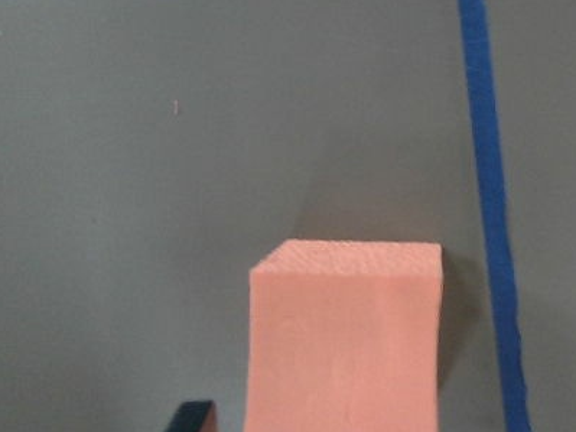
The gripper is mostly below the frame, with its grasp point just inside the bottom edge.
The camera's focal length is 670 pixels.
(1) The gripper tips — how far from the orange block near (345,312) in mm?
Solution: 44 millimetres.
